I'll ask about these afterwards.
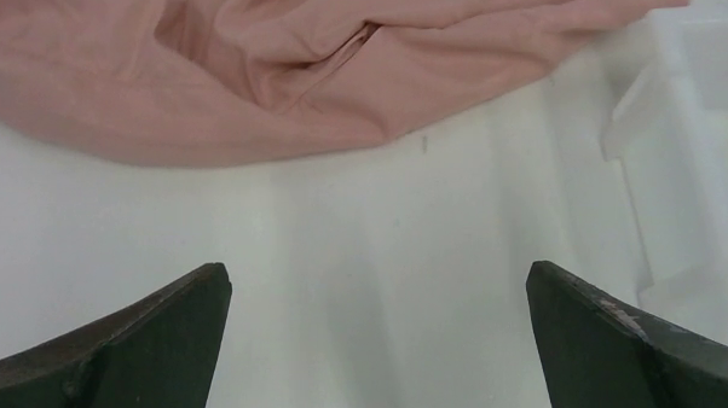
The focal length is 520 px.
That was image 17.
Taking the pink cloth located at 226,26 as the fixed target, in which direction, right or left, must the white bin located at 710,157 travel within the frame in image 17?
left

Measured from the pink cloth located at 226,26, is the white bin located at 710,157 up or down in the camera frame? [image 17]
down

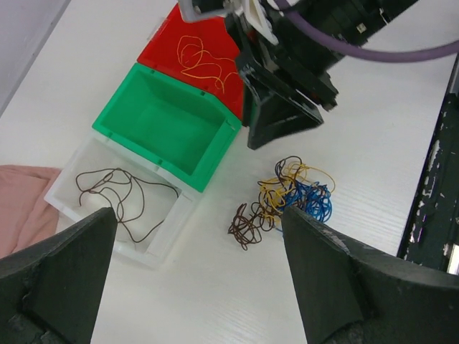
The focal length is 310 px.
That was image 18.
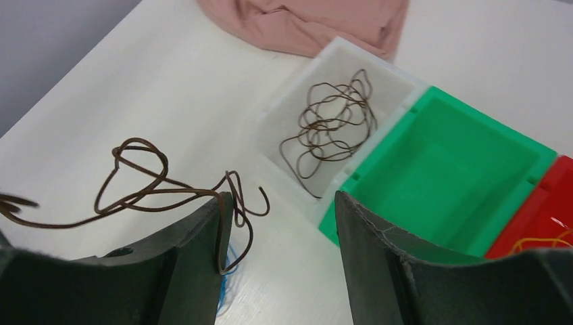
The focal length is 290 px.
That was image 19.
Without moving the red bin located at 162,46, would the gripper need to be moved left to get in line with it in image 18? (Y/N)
Y

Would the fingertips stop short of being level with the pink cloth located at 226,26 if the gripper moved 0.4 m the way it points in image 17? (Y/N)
N

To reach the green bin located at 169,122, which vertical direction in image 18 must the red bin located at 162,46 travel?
down

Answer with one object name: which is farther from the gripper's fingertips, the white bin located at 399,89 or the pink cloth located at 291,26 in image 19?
the pink cloth

